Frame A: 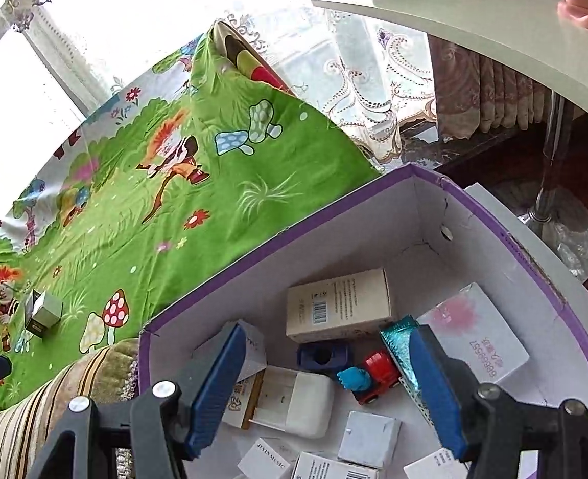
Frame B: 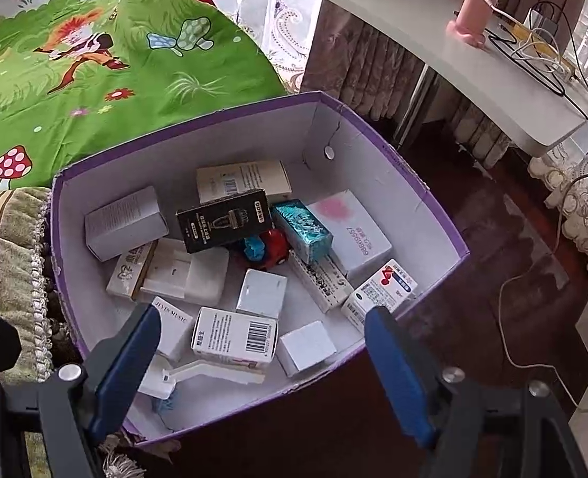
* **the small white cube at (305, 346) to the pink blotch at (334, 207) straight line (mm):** 160
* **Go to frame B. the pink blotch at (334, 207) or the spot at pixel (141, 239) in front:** spot at pixel (141, 239)
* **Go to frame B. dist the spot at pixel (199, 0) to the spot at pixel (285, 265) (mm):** 369
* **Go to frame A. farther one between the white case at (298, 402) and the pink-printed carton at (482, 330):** white case
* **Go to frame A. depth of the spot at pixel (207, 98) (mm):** 441
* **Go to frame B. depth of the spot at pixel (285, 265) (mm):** 350
